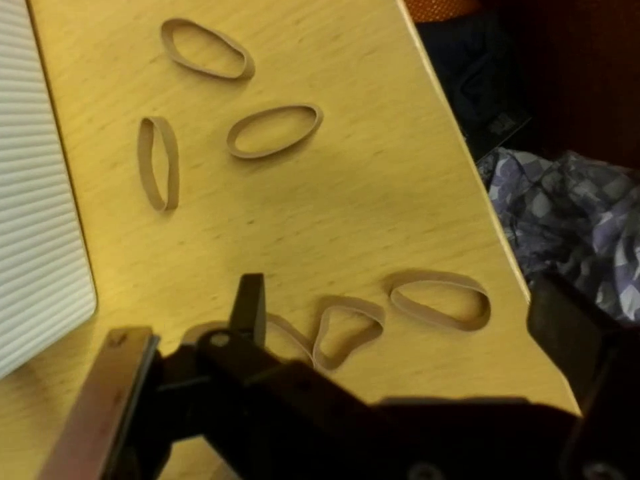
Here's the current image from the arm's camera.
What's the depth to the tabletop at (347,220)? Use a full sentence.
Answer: The tabletop at (347,220) appears at a camera distance of 27.3 cm.
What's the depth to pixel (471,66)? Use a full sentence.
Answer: Pixel (471,66) appears at a camera distance of 47.0 cm.
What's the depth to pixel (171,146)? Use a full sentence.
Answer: Pixel (171,146) appears at a camera distance of 28.6 cm.
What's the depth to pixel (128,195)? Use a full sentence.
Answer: Pixel (128,195) appears at a camera distance of 30.7 cm.
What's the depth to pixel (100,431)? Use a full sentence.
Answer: Pixel (100,431) appears at a camera distance of 8.3 cm.
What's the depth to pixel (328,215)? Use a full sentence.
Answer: Pixel (328,215) appears at a camera distance of 27.5 cm.
